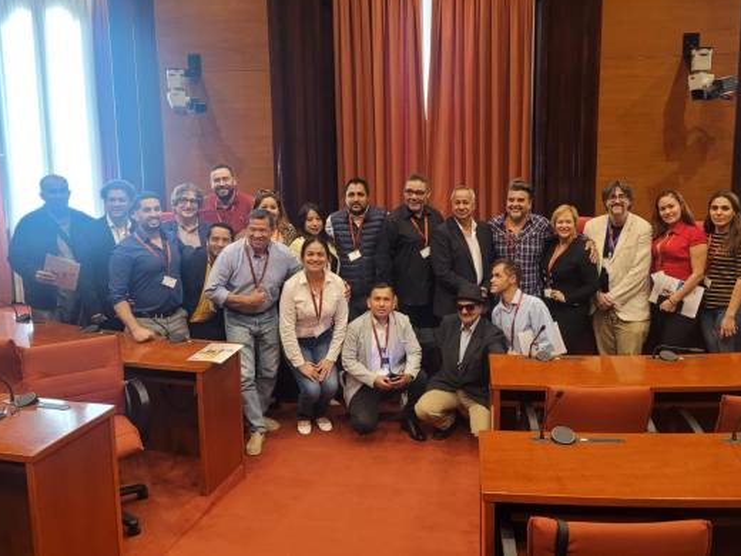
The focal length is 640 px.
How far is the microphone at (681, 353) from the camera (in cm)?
315.4
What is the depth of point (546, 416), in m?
2.498
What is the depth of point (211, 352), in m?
3.289
